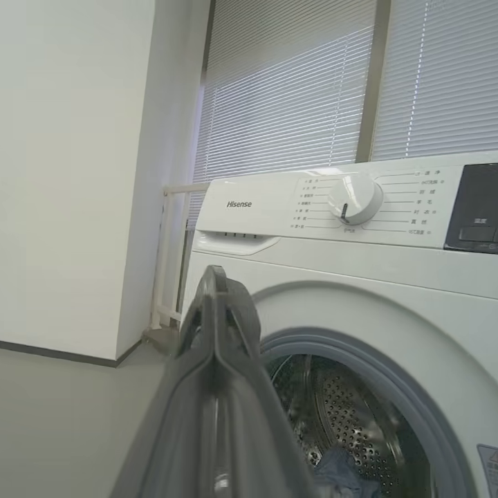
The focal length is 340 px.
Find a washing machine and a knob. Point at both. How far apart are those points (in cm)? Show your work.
Washing machine: at (441, 270), depth ≈ 27.5 cm
Knob: at (355, 194), depth ≈ 33.4 cm
Difference in the image plane ≈ 8.3 cm
Depth difference = 33.4 - 27.5 = 5.9 cm
Straight-line distance = √(difference in the image plane² + depth difference²) = √(8.3² + 5.9²) = 10.2 cm
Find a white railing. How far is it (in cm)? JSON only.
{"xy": [173, 227], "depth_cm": 181.9}
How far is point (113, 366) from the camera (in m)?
1.60
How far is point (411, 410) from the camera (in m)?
0.30
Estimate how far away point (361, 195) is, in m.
0.33
